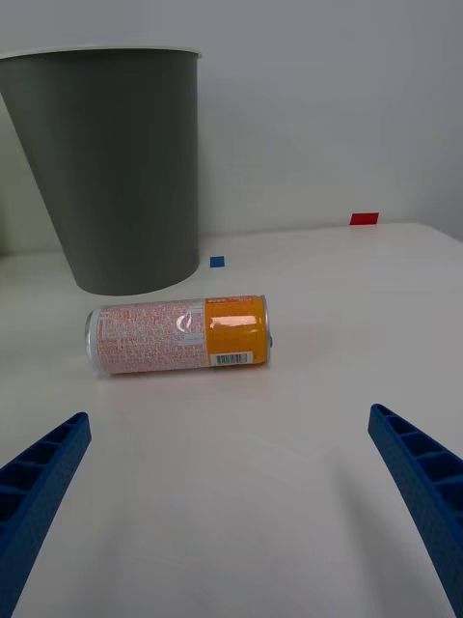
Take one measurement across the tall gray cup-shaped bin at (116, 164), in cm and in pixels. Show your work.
Actual size ≈ 23.3 cm
Opposite edges: (99, 49), (100, 294)
Size in the image = sqrt((100 - 99)^2 + (294 - 49)^2) = 245 px
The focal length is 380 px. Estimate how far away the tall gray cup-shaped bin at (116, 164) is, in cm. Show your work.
Depth = focal length * actual size / size in the image = 380 * 23.3 / 245 = 36.1 cm
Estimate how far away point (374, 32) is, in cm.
47.6
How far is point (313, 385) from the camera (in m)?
0.27
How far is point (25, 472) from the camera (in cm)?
11.5
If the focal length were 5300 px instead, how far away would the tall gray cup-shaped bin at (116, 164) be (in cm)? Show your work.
Depth = focal length * actual size / size in the image = 5300 * 23.3 / 245 = 504.0 cm
